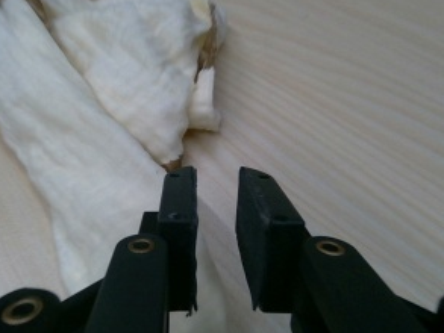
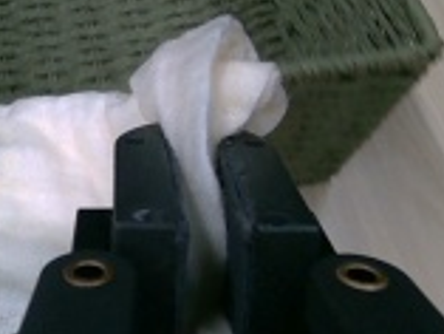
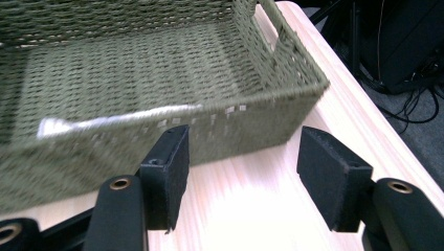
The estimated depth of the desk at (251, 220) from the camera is 24.4 cm.
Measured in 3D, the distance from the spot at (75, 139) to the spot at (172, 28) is 29.7 cm.
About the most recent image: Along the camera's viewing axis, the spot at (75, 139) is 16.1 cm out.
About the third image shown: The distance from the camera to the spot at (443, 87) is 126.9 cm.
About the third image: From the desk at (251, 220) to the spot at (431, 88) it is 160.0 cm.
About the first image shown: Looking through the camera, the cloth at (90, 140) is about 14.0 cm away.
